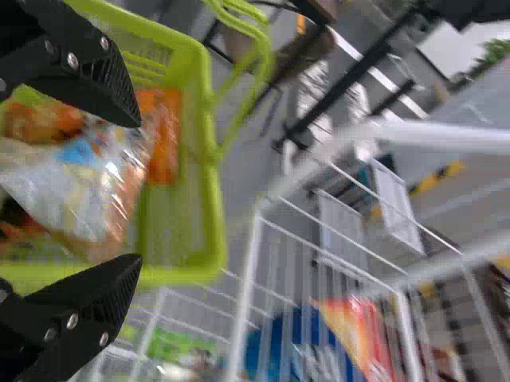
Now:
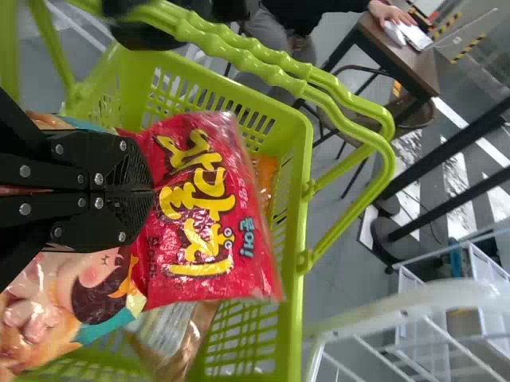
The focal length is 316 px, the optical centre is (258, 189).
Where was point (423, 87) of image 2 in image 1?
[321, 13]
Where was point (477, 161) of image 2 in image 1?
[373, 90]
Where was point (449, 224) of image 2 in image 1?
[355, 148]
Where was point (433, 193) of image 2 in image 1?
[341, 124]
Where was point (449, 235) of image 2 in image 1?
[356, 157]
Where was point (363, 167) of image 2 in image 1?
[278, 106]
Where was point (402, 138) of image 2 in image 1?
[310, 75]
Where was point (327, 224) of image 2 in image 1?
[250, 162]
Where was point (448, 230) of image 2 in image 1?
[354, 153]
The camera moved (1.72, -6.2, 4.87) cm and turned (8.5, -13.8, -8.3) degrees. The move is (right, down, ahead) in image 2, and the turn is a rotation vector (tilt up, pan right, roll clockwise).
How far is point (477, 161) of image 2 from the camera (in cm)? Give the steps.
Match in image 1: (373, 90)
Lens distortion: small
Corrected for the turn = (373, 90) rotated by (-8.5, 13.8, 8.3) degrees = (475, 155)
Parallax in y = 155 - 161 = -6 px, too small to triangulate
Depth by eye: about 399.9 cm
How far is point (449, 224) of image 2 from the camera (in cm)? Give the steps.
Match in image 1: (355, 148)
Lens distortion: small
Corrected for the turn = (355, 148) rotated by (-8.5, 13.8, 8.3) degrees = (448, 215)
Parallax in y = 215 - 224 = -9 px, too small to triangulate
Depth by eye: about 269.9 cm
